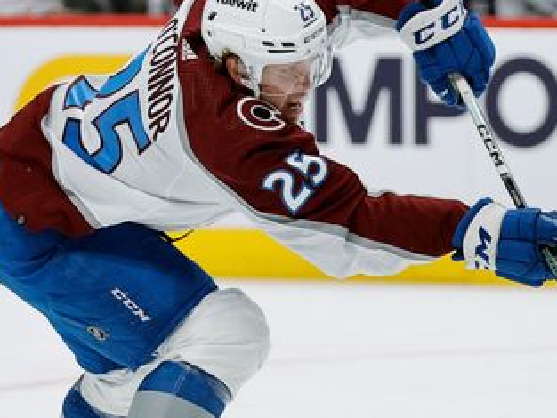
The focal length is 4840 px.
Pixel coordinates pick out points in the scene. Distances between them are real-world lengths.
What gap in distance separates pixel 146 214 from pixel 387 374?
14.7ft

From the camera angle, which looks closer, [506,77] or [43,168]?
[43,168]

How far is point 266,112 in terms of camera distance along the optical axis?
310 inches

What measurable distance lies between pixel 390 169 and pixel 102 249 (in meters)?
8.56

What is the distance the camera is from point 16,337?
566 inches

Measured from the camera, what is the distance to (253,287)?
1703 centimetres

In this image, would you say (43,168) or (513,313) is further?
(513,313)

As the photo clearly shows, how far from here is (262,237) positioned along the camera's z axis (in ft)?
57.7

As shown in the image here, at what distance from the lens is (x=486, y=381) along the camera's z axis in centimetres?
1273

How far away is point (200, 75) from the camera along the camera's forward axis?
26.4 ft

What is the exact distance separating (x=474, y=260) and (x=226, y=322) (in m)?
0.84

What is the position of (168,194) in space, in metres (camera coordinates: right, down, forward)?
(-0.19, -0.02, 8.40)

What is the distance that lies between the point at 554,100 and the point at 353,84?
803 millimetres

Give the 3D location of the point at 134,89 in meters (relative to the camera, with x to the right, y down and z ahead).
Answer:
(-0.25, -0.21, 8.36)

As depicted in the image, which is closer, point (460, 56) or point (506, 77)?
point (460, 56)

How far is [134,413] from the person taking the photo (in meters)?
8.21

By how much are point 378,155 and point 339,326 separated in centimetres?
229

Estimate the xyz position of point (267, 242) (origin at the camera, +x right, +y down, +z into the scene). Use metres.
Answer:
(-0.04, 0.12, 17.49)

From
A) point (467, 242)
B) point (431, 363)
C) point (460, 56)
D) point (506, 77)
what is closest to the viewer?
point (467, 242)

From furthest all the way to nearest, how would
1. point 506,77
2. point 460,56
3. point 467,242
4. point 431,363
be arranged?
point 506,77 > point 431,363 > point 460,56 > point 467,242

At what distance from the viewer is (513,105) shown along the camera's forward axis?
55.4 feet

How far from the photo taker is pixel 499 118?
1693 centimetres

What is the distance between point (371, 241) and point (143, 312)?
88 centimetres
